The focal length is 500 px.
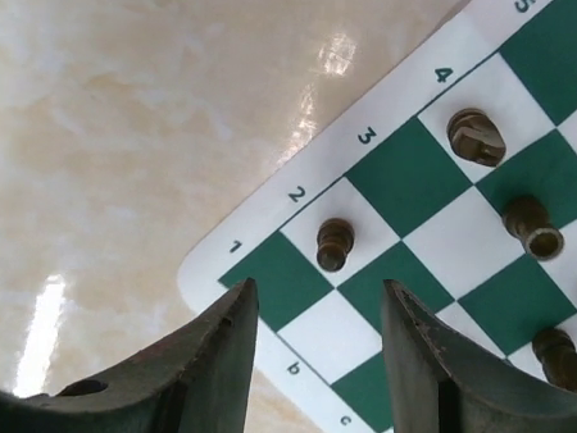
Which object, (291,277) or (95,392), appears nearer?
(95,392)

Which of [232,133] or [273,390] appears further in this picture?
[273,390]

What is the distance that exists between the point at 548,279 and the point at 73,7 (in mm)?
222

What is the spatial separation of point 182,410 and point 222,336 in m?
0.030

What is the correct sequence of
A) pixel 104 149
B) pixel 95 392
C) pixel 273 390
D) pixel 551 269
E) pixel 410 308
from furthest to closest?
pixel 273 390 → pixel 104 149 → pixel 551 269 → pixel 410 308 → pixel 95 392

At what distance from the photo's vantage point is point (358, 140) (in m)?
0.199

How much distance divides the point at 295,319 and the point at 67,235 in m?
0.112

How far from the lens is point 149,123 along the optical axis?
0.214 meters

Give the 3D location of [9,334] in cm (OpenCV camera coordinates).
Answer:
(-14.1, 6.0, 26.5)

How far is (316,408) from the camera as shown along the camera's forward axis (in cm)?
24.4

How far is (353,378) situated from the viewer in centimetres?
23.5

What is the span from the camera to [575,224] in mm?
192

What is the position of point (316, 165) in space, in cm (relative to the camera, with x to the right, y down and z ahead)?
(1.2, -2.1, 20.5)

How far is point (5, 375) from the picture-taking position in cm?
27.5

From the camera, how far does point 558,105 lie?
0.179 meters

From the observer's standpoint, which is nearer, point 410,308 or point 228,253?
point 410,308

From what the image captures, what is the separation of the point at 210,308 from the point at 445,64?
127 mm

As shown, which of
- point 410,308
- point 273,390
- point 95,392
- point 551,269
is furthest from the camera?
point 273,390

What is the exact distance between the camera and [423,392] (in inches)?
3.28

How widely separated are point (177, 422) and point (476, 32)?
0.166 meters

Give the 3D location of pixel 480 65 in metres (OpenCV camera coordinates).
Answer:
(0.071, -0.056, 0.180)

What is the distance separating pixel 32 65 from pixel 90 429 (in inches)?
8.21

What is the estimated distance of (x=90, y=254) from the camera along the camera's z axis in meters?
0.240
